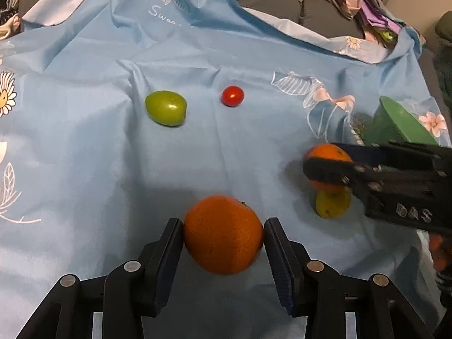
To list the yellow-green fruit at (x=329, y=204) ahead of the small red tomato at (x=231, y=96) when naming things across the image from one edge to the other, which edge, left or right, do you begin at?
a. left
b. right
b
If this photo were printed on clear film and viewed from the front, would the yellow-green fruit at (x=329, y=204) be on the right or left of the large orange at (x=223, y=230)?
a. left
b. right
b
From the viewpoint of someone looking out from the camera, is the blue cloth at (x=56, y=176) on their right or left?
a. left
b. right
a
